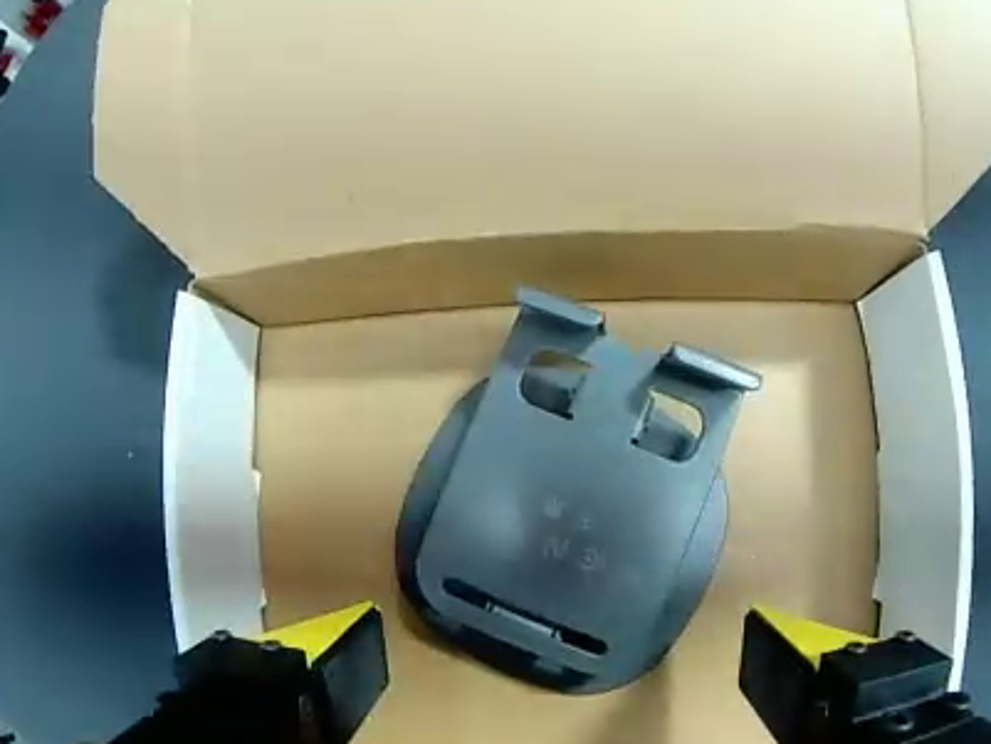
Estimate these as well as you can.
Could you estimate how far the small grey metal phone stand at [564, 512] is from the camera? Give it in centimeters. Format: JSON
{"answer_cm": 11.5}
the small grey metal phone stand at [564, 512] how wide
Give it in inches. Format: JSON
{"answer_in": 3.1}
